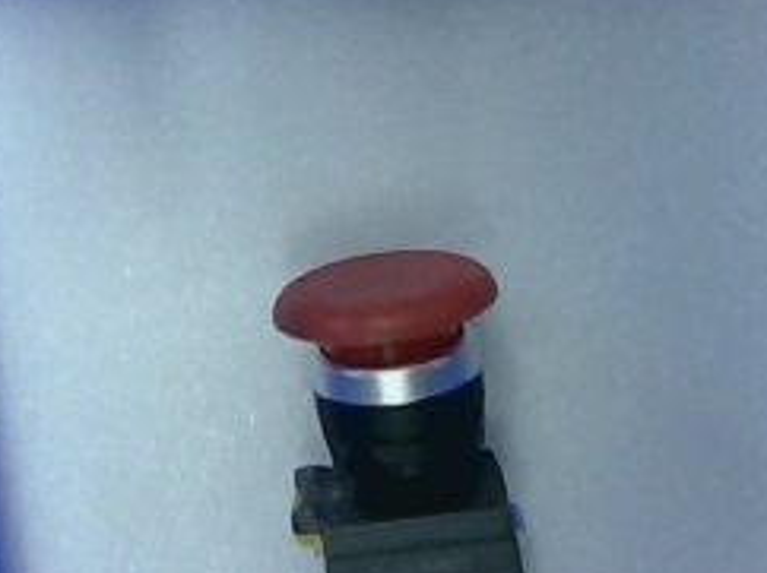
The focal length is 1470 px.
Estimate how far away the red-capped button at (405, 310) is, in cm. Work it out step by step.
True size ~ 3.5 cm
Edge pixels: (274, 310), (486, 310)
Size in the image = 486 - 274 = 212 px
Depth = focal length * true size / size in the image = 1470 * 3.5 / 212 = 24.3 cm
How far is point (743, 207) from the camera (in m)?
0.267
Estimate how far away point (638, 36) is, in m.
0.265
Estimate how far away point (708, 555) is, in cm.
27.3
